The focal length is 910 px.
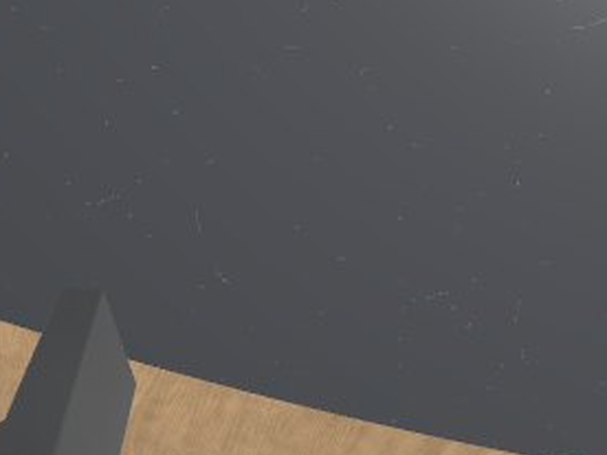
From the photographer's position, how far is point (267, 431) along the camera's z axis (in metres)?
2.091

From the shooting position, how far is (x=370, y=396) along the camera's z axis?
0.652 metres

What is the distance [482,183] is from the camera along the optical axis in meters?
0.512

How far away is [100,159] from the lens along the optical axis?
0.523m
